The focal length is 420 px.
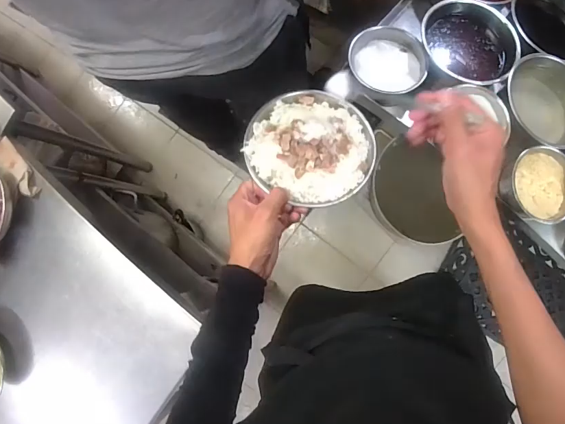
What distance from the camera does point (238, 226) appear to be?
500 mm

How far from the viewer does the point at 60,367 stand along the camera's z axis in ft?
2.278

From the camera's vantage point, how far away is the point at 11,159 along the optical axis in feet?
2.334

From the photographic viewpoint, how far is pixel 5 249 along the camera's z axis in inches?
28.67

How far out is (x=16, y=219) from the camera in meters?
0.723

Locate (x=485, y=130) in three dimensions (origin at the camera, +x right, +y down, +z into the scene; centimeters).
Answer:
(20.0, -9.0, 38.7)

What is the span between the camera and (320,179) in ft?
1.761

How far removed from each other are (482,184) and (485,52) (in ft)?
1.211

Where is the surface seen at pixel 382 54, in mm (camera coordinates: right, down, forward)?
(152, -260, 638)

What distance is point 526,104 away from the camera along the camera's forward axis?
0.593m

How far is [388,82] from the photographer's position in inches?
24.72

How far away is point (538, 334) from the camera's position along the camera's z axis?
34.4cm

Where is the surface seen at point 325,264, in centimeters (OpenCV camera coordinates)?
(15.6, 18.9, 150.6)
